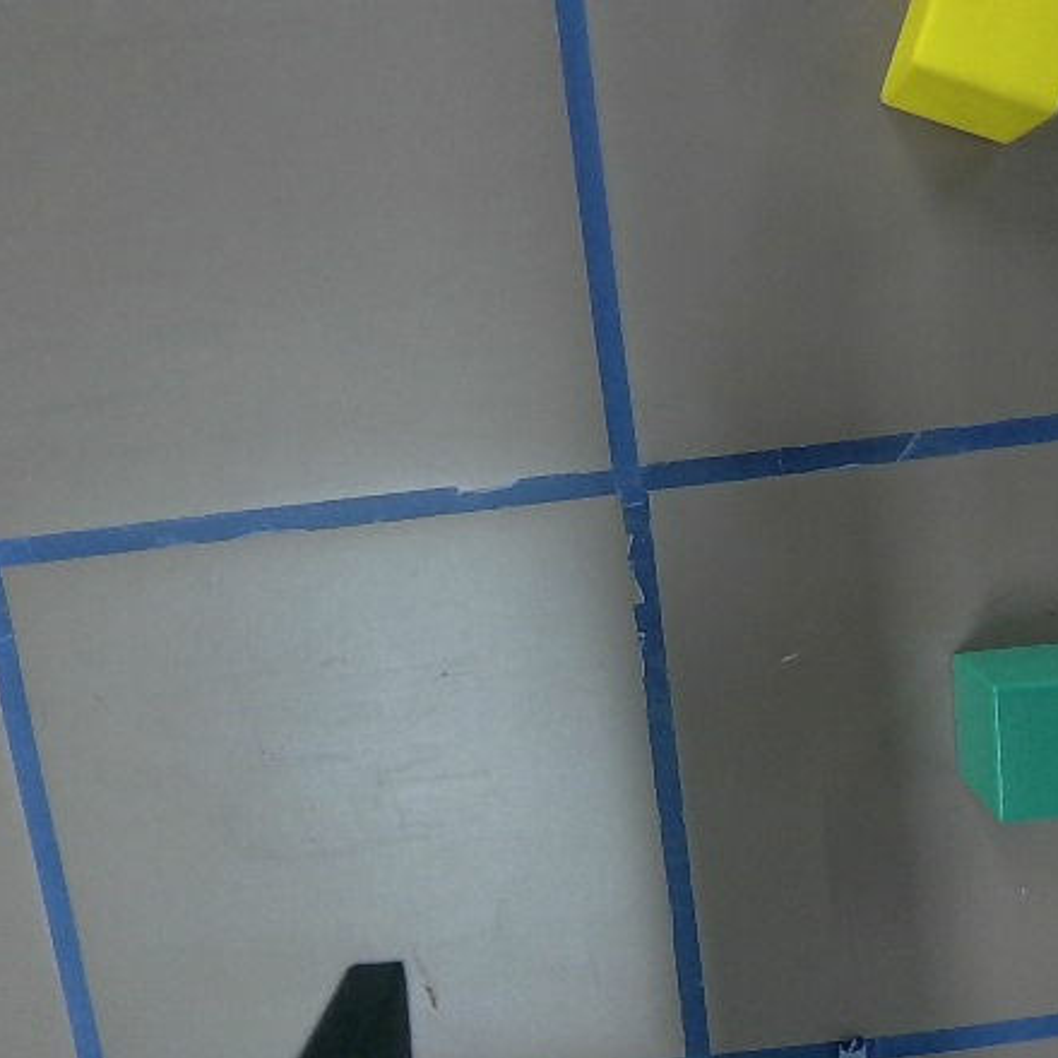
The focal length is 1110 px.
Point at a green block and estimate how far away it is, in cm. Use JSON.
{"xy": [1044, 732], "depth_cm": 37.8}
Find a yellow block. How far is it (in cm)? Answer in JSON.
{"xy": [984, 63], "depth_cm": 34.1}
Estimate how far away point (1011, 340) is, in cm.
40.5
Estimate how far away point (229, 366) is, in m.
0.401
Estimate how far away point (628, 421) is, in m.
0.407
